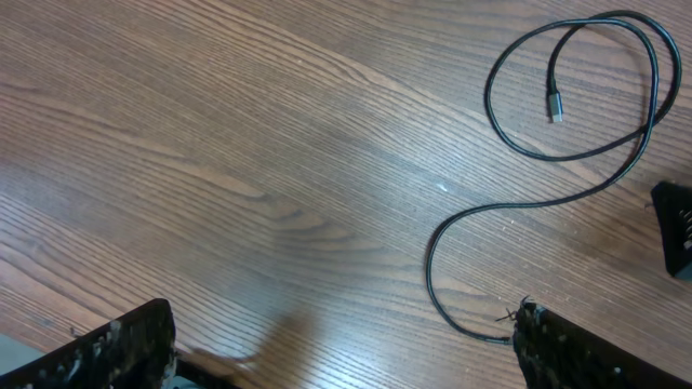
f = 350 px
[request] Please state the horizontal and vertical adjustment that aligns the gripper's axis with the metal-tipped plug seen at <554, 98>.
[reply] That's 20.6 cm to the right and 0.6 cm up.
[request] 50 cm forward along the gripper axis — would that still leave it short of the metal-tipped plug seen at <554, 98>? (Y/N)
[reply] N.
